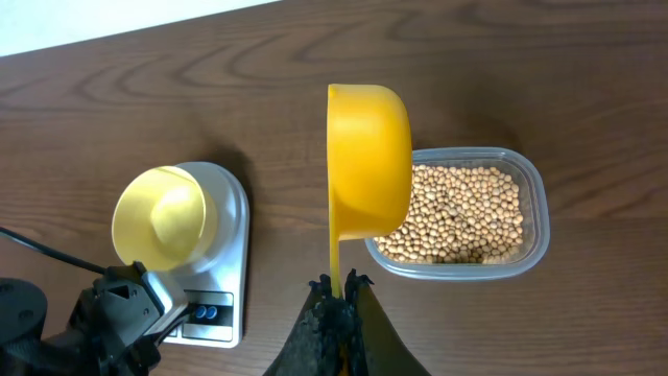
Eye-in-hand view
Depth of the bowl seen at 162,217 from the viewer in m? Tell me briefly. Looks like 0.415 meters.
Range to the point at 633,85 in m? Tell me briefly. Roughly 0.367 meters from the viewpoint.
Depth estimate for the scale seen at 231,251, please. [m] Tell me briefly. About 0.399 meters.
Of the two, the point at 344,262 and the point at 116,23, which is closest to the camera? Tell me briefly. It's the point at 344,262.
I want to know how far the point at 426,311 is from the camera. [m] Tell me briefly. Approximately 0.356 meters.
